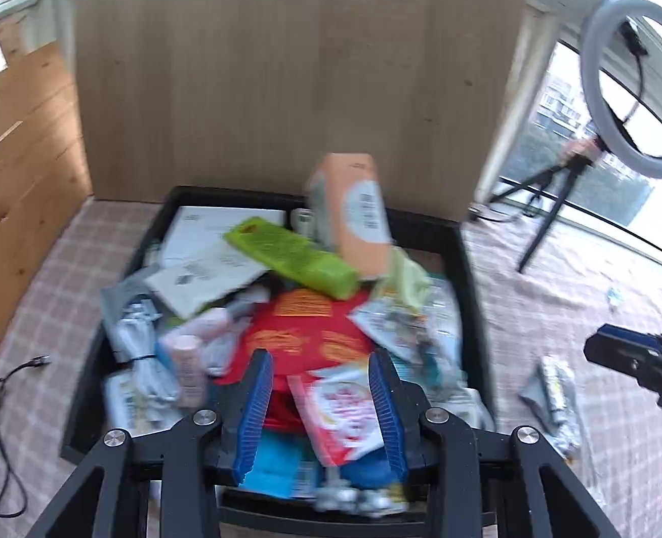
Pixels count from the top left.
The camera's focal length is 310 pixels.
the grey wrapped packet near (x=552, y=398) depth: 25.4 cm.
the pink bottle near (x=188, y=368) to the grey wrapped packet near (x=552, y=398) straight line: 35.4 cm.
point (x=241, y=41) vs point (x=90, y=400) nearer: Point (x=90, y=400).
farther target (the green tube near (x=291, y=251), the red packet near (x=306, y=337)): The green tube.
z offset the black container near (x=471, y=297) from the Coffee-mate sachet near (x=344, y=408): 11.1 cm.
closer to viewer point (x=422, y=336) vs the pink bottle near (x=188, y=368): The pink bottle near (x=188, y=368).
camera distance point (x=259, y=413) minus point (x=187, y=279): -15.4 cm.
